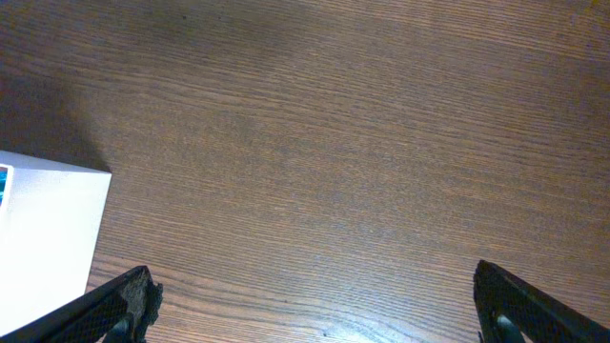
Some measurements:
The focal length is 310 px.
Let me check the distance from the surface at (521, 55) to the surface at (335, 195). Use cm. Round it. Answer in a sentence.
I'd say 21 cm.

What's the spatial distance between the surface at (301, 117) and the surface at (553, 200)? Use cm. Round it. Tell me briefly.
Roughly 23 cm in a straight line.

Less than 40 cm from the camera: is that where the surface at (572, 162) is?
yes

How far away from the viewer does the surface at (102, 289) sit? Use cm. Round it. Tell me briefly.
Around 7 cm.

The surface at (521, 55) — depth? Use cm. Round it. Answer in a sentence.
It's roughly 28 cm from the lens.

How far is the surface at (553, 200) from where the picture was taken? Use cm. Round it. Tell me briefly.
Approximately 27 cm.

